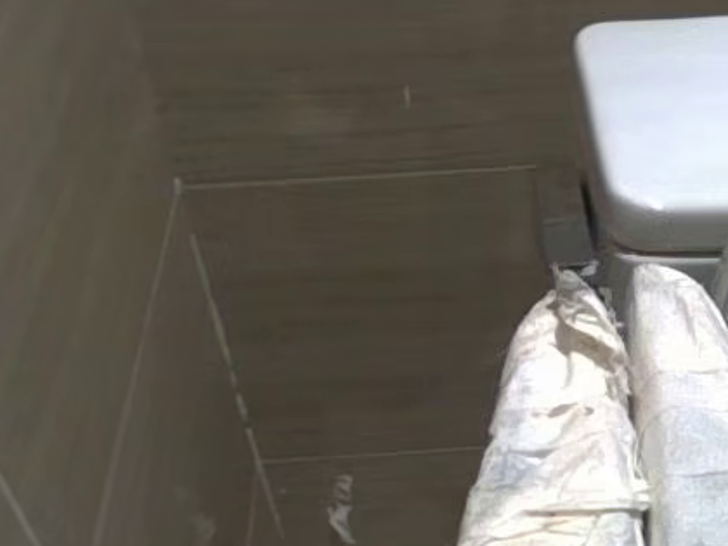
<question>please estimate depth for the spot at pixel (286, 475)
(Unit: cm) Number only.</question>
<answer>106.3</answer>
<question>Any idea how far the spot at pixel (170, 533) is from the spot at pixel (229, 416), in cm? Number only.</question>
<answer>20.6</answer>
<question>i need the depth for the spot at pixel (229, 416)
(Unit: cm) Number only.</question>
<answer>94.9</answer>
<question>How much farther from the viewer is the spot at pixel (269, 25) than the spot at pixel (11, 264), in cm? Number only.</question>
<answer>21.8</answer>
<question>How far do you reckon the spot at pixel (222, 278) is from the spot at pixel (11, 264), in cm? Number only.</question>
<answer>37.3</answer>
